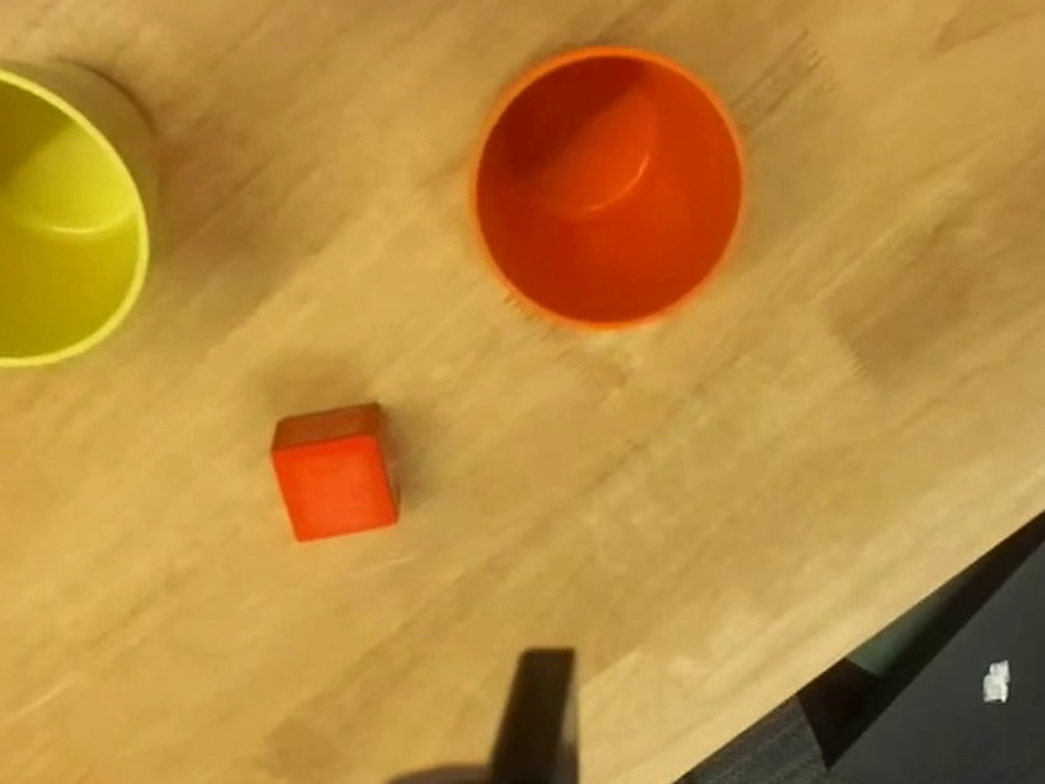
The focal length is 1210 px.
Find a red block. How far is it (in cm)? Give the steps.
Location: (339, 474)
Opposite edges: (323, 412), (344, 535)
Size in the image = sqrt((344 - 323)^2 + (535 - 412)^2) = 125 px
Actual size ≈ 4.4 cm
Distance from the camera = focal length * actual size / size in the image = 1210 * 4.4 / 125 = 42.6 cm
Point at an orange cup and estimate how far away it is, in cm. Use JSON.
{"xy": [610, 191], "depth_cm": 41.2}
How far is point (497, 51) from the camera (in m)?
0.387
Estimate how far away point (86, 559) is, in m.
0.450
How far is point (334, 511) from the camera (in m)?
0.425
